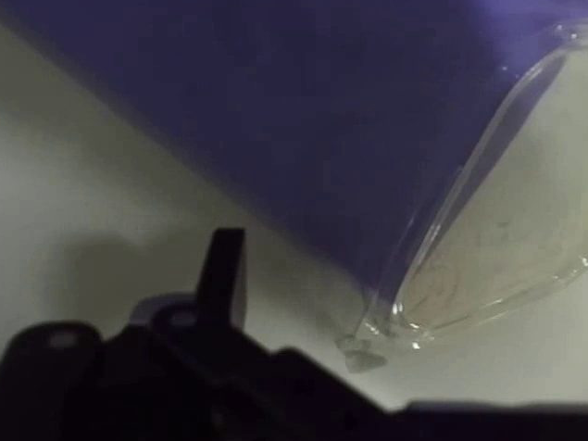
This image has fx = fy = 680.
which nearer the spot at (156,187) or the spot at (513,355) = the spot at (156,187)
depth at the lid at (561,186) = 31.9 centimetres
camera depth of the spot at (486,122) = 26.1 centimetres
the spot at (500,268) depth value = 31.5 centimetres
the spot at (154,353) vs the spot at (380,107) nearer = the spot at (154,353)
depth to the spot at (494,246) = 30.4 centimetres
the lid at (561,186) distance from the spot at (494,246) = 4.9 centimetres
